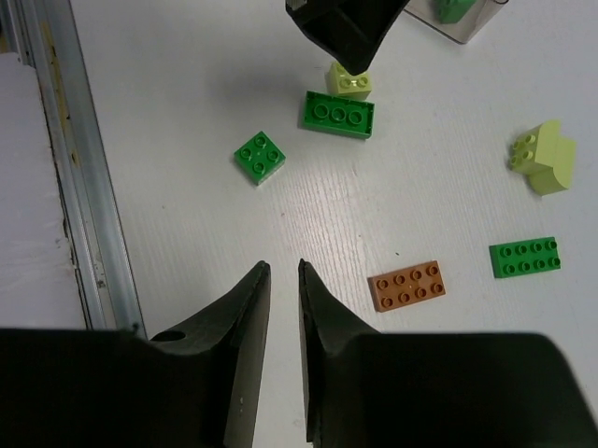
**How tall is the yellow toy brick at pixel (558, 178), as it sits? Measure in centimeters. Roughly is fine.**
about 3 centimeters

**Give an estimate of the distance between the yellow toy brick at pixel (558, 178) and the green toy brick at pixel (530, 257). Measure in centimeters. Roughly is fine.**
about 8 centimeters

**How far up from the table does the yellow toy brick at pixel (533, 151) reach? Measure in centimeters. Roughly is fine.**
about 3 centimeters

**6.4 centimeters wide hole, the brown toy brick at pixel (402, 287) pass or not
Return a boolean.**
true

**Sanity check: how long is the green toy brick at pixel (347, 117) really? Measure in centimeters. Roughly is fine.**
about 6 centimeters

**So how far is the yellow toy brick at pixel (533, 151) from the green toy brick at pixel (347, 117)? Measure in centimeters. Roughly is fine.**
about 17 centimeters

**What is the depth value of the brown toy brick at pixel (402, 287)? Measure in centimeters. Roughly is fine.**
about 32 centimeters

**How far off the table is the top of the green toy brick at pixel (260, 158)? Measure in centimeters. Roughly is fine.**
about 2 centimeters

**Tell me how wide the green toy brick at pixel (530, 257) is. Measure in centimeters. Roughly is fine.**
about 3 centimeters

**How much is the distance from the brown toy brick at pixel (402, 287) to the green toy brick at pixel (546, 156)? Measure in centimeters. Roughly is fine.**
about 18 centimeters

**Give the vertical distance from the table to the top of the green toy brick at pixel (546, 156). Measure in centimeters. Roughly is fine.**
about 3 centimeters

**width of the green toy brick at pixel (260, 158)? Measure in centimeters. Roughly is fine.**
about 3 centimeters

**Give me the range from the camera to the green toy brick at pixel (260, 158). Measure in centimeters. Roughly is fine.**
about 31 centimeters

